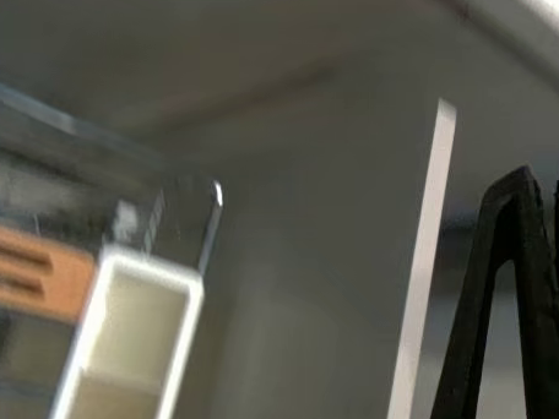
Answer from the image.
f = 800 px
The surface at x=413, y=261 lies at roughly 18 in from the camera.
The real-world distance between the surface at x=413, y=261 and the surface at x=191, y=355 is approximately 9 in.
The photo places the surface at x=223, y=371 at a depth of 22 in.
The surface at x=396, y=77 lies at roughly 24 in from the camera.
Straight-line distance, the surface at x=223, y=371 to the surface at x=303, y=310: 3 in.
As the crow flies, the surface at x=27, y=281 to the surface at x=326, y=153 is 8 in.
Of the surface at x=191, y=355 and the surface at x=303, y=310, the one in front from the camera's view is the surface at x=303, y=310.
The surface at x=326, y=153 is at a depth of 23 in.
